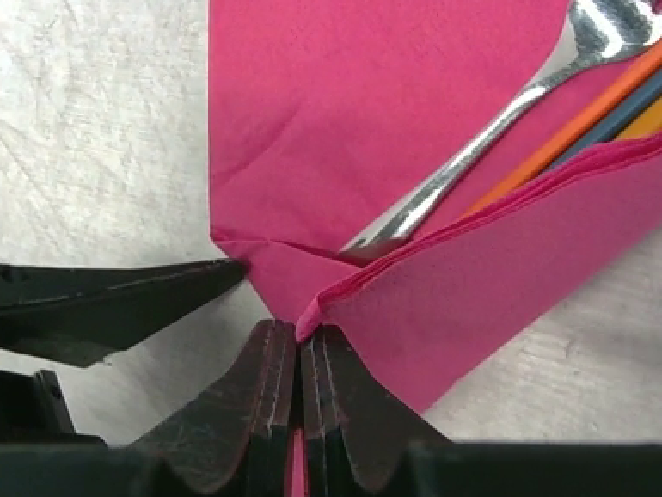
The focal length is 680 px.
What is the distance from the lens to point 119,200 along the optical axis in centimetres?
28.7

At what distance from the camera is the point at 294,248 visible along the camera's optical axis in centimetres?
24.2

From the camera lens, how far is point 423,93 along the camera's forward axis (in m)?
0.212

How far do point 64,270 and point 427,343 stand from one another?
0.121 metres

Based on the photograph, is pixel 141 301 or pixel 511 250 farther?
pixel 141 301

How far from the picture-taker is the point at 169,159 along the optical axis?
269 millimetres

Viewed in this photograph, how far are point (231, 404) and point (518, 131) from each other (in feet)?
0.450

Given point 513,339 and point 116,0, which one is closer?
point 513,339

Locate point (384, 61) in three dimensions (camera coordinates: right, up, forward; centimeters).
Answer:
(1.7, 6.0, 21.7)

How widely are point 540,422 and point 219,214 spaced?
0.136 metres

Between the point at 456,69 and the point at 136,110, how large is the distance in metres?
0.136

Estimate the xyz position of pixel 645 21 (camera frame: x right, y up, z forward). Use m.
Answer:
(0.081, 0.059, 0.177)

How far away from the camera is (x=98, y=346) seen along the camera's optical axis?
24.8 cm

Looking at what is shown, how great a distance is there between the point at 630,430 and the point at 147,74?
0.214m

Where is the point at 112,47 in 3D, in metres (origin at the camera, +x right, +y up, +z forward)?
(-0.091, 0.084, 0.276)

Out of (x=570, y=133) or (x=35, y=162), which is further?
(x=35, y=162)

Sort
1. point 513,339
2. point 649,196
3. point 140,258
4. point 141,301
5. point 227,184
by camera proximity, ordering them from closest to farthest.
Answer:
point 649,196, point 513,339, point 141,301, point 227,184, point 140,258

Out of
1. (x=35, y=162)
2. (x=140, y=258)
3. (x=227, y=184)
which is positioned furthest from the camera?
(x=35, y=162)

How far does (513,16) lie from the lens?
196 mm

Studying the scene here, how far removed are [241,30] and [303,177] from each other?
0.058m

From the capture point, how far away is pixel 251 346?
12.1 cm

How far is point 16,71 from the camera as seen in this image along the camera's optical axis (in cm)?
30.8

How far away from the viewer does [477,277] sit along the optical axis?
197 millimetres
